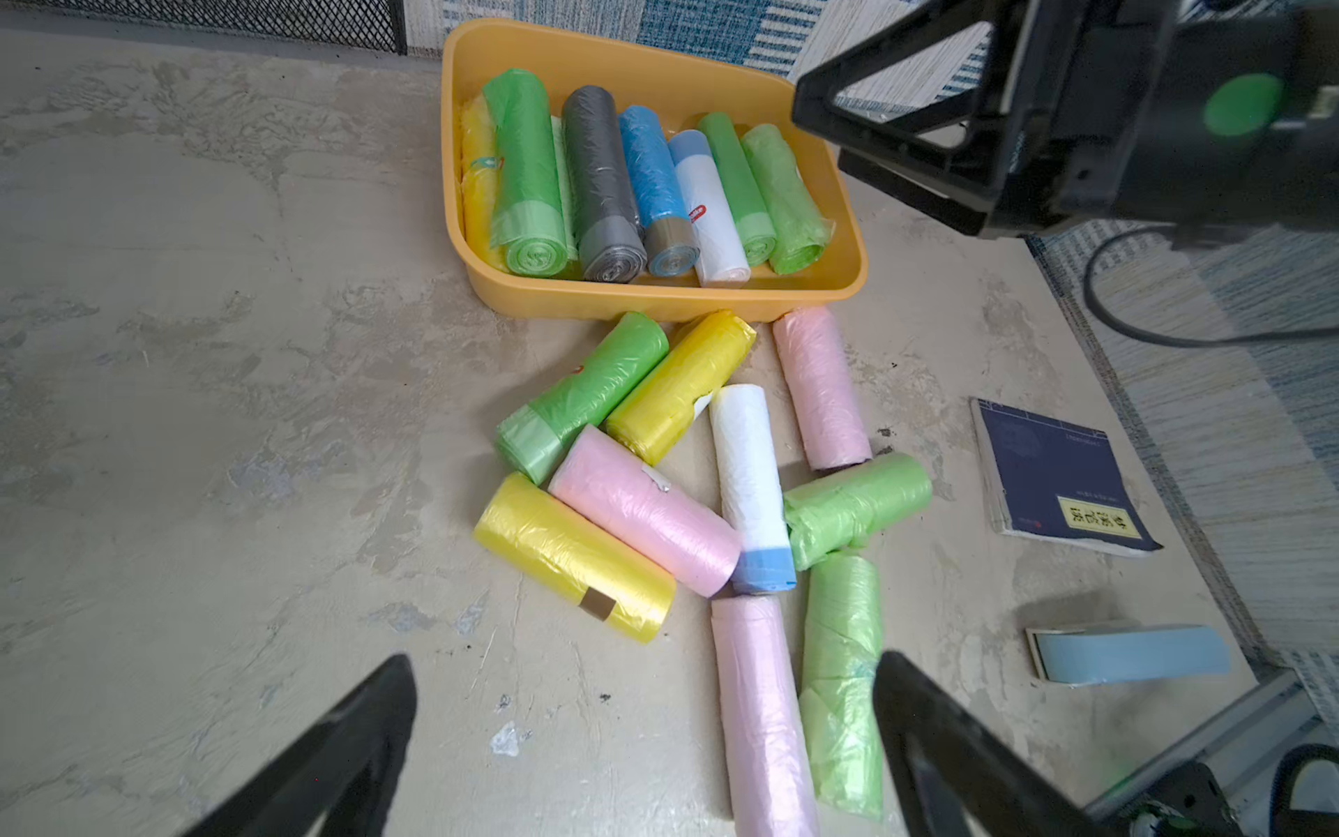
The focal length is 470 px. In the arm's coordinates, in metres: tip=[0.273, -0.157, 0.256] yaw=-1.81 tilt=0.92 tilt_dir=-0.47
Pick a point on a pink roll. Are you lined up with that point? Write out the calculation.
Pink roll: at (643, 508)
Where the gripper would land if lowered straight down: (540, 643)
Error right in the picture ≈ 0.055 m
Error up in the picture ≈ 0.074 m
Picture right, in the arm's axes = (cos(yaw), sin(yaw)) = (cos(-1.81), sin(-1.81)) = (-0.237, -0.972)
Picture up, in the arm's axes = (-sin(yaw), cos(yaw)) = (0.972, -0.237)
Move = error right × picture right + error up × picture up = 0.055 × (-0.237, -0.972) + 0.074 × (0.972, -0.237) = (0.059, -0.071) m
Target = tip + move = (0.273, -0.157) + (0.059, -0.071) = (0.332, -0.228) m
Length of the move = √(0.059² + (-0.071)²) = 0.092 m
Lined up (within 0.02 m)? 0.092 ≥ 0.02, so no
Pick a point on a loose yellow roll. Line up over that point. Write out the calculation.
Loose yellow roll: at (682, 383)
Where the gripper would land if lowered straight down: (540, 643)
Error right in the picture ≈ 0.085 m
Error up in the picture ≈ 0.164 m
Picture right, in the arm's axes = (cos(yaw), sin(yaw)) = (cos(-1.81), sin(-1.81)) = (-0.237, -0.972)
Picture up, in the arm's axes = (-sin(yaw), cos(yaw)) = (0.972, -0.237)
Move = error right × picture right + error up × picture up = 0.085 × (-0.237, -0.972) + 0.164 × (0.972, -0.237) = (0.139, -0.121) m
Target = tip + move = (0.273, -0.157) + (0.139, -0.121) = (0.412, -0.278) m
Length of the move = √(0.139² + (-0.121)²) = 0.184 m
Lined up already (within 0.02 m)? 0.184 ≥ 0.02, so no
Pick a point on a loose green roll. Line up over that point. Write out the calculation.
Loose green roll: at (579, 399)
Where the gripper would land if lowered straight down: (540, 643)
Error right in the picture ≈ 0.010 m
Error up in the picture ≈ 0.145 m
Picture right, in the arm's axes = (cos(yaw), sin(yaw)) = (cos(-1.81), sin(-1.81)) = (-0.237, -0.972)
Picture up, in the arm's axes = (-sin(yaw), cos(yaw)) = (0.972, -0.237)
Move = error right × picture right + error up × picture up = 0.010 × (-0.237, -0.972) + 0.145 × (0.972, -0.237) = (0.139, -0.044) m
Target = tip + move = (0.273, -0.157) + (0.139, -0.044) = (0.412, -0.201) m
Length of the move = √(0.139² + (-0.044)²) = 0.146 m
Lined up already (within 0.02 m)? 0.146 ≥ 0.02, so no
